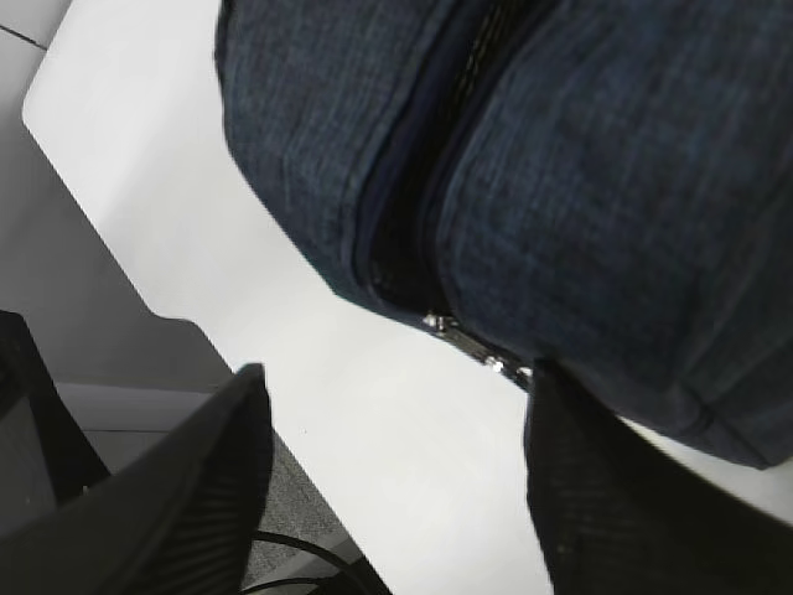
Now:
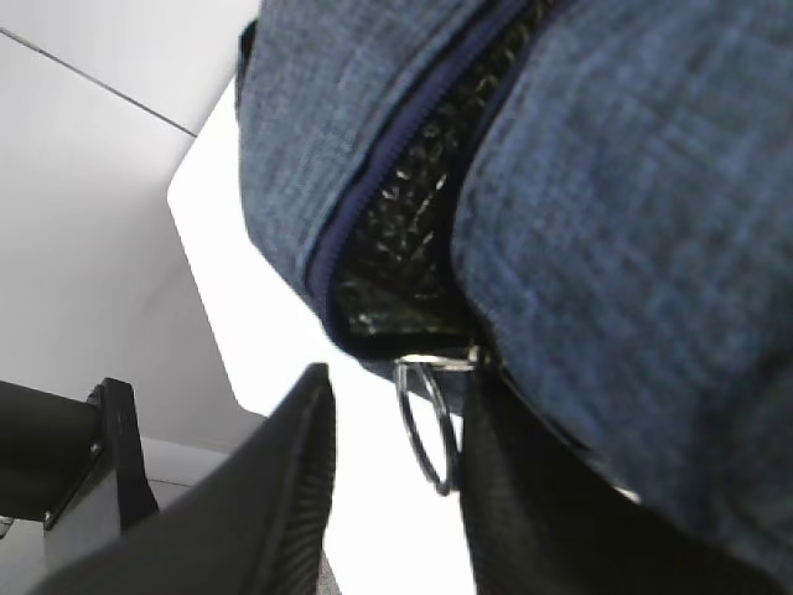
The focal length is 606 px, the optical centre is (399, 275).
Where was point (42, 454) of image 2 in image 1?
out of view
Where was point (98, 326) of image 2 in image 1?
out of view
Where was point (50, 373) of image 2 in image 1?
out of view
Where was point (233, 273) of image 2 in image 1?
[123, 190]
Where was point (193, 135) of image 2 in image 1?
[43, 48]
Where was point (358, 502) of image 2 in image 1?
[297, 378]
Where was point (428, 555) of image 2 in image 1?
[368, 407]
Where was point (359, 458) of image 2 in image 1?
[293, 341]
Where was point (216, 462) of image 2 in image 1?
[109, 396]
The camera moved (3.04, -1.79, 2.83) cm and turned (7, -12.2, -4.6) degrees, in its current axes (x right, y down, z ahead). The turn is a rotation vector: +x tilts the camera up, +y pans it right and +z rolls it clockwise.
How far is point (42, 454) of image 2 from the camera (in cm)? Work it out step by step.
Match in image 1: out of view, so can't triangulate
Depth by eye ~ 47.1 cm
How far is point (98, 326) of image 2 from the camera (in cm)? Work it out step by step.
Match in image 1: out of view, so can't triangulate
Depth by eye ~ 78.7 cm
